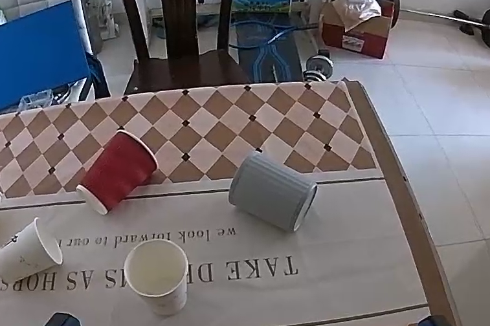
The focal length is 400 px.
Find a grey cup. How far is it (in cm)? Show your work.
Location: (277, 194)
Opposite edges: (235, 172), (307, 210)
Size in pixels = √((307 - 235)² + (210 - 172)²) = 81 px
Actual size ≈ 10.8 cm
Depth = focal length · actual size / size in pixels = 400 · 10.8 / 81 = 53.3 cm
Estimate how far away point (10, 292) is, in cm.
49.6
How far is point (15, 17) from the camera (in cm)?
119.7
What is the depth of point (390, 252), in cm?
54.5
